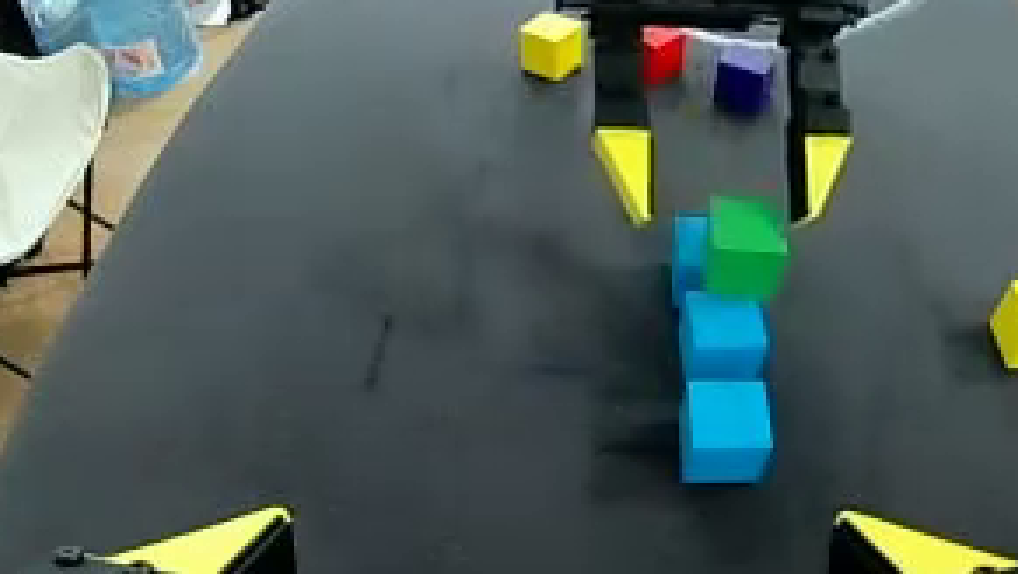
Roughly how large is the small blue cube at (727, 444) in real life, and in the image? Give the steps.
Actual span ≈ 3.8 cm
Edge pixels: (727, 383), (727, 481)
Apparent span = 481 - 383 = 98 px
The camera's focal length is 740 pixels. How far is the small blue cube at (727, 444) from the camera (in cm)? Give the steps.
Depth = focal length * actual span / apparent span = 740 * 3.8 / 98 = 28.7 cm
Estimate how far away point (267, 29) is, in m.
0.541
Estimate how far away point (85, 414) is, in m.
0.297
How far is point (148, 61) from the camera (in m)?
1.803
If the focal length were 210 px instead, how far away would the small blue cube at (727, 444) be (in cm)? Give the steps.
Depth = focal length * actual span / apparent span = 210 * 3.8 / 98 = 8.1 cm
